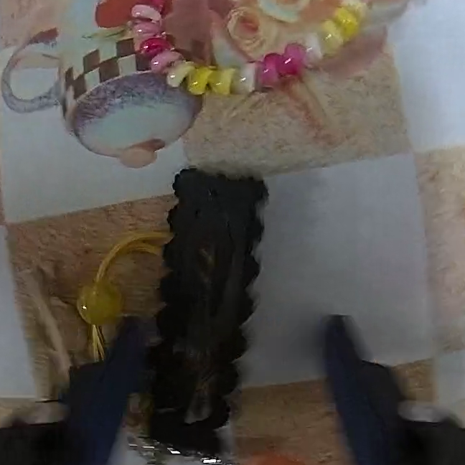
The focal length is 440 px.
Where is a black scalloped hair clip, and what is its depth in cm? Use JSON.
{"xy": [212, 295], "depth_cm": 11.7}
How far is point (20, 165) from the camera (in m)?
0.137
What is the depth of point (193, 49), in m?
0.129
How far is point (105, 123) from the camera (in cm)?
13.3
